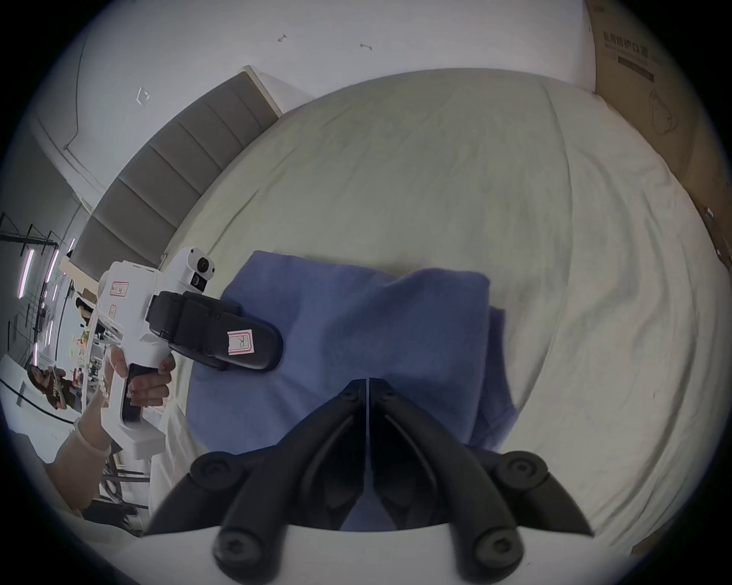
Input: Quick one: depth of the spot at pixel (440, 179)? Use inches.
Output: roughly 7.9 in
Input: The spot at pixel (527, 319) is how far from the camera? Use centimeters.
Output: roughly 12.1 cm
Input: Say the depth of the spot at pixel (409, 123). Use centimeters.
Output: roughly 28.7 cm
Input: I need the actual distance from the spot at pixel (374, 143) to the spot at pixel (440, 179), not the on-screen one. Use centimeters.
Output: roughly 15.0 cm
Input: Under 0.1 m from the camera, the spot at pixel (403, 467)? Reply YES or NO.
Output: YES
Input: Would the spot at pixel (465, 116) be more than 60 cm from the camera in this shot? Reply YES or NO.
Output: NO
